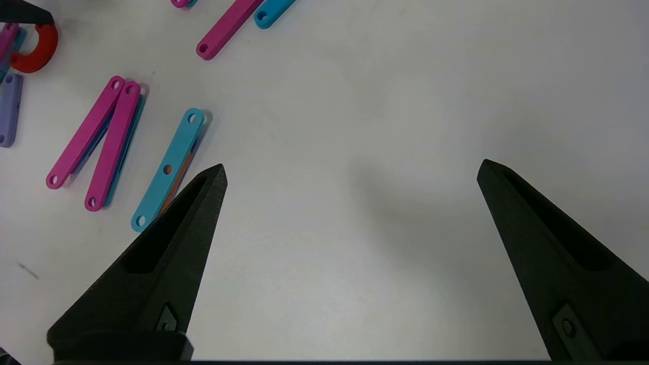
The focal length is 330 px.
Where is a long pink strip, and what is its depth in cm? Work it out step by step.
Position in the image: (129, 95)
Endpoints: (91, 211), (134, 81)
Apparent size = sqrt((134 - 91)^2 + (211 - 81)^2) = 137 px
Physical size: about 12.9 cm
Distance from the camera = focal length * physical size / apparent size = 330 * 12.9 / 137 = 31.1 cm
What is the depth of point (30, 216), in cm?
33.6
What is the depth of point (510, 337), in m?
0.210
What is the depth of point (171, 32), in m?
0.331
